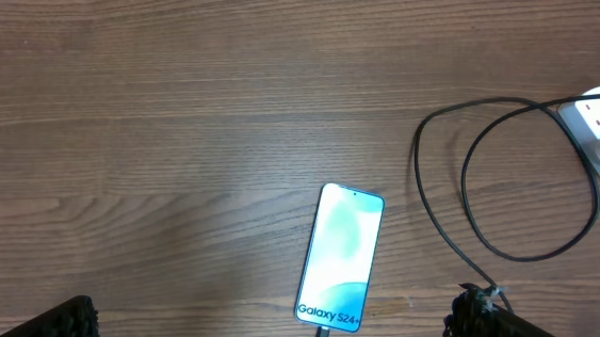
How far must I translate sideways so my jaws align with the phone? Approximately 8.0 centimetres right.
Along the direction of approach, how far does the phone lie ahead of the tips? About 23.6 centimetres.
